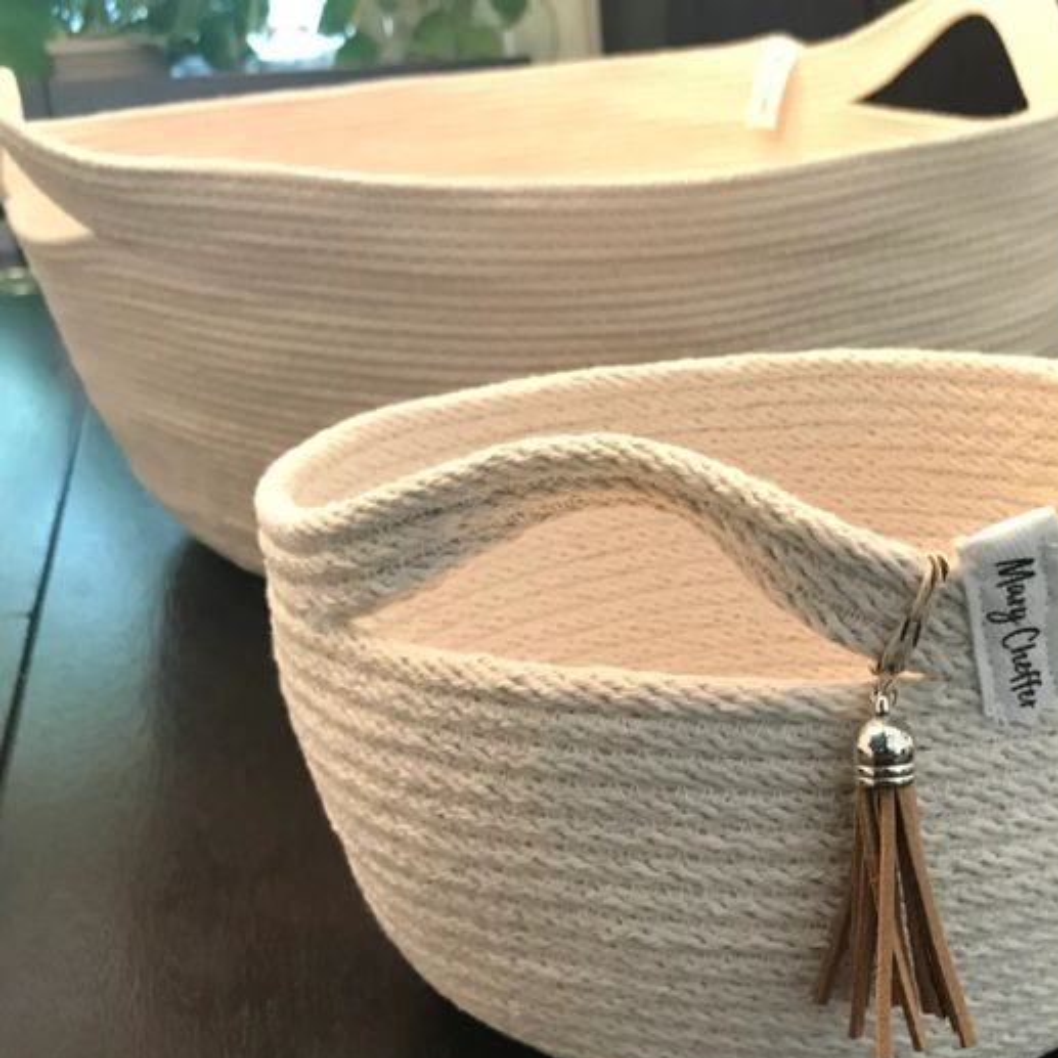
[INFO] sensor-to-basket handle near <563, 481> distance: 44.8 cm
[INFO] sensor-to-fabric brand label near <1018, 614> distance: 43.7 cm
[INFO] sensor-to-small white rope basket near <717, 696> distance: 44.1 cm
